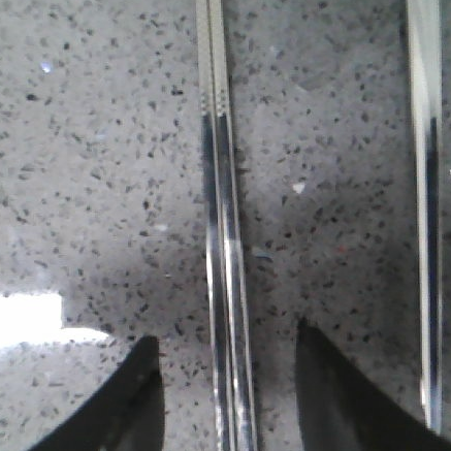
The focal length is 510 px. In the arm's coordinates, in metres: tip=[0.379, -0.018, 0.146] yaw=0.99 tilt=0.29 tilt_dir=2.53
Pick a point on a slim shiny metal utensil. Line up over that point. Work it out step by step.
Slim shiny metal utensil: at (424, 35)
Spot straight below the gripper: (231, 330)
Offset right in the image ~ 0.056 m
Offset up in the image ~ 0.082 m
Image right, in the arm's axes = (cos(yaw), sin(yaw)) = (cos(0.99), sin(0.99)) = (0.549, 0.836)
Image up, in the arm's axes = (-sin(yaw), cos(yaw)) = (-0.836, 0.549)
Move = offset right * image right + offset up * image up = 0.056 * (0.549, 0.836) + 0.082 * (-0.836, 0.549) = (-0.038, 0.092) m
Goal = tip + move = (0.379, -0.018) + (-0.038, 0.092) = (0.341, 0.074) m
Length of the move = sqrt((-0.038)**2 + 0.092**2) = 0.100 m
Lined up before the move (within 0.02 m)? 0.100 >= 0.02, so no
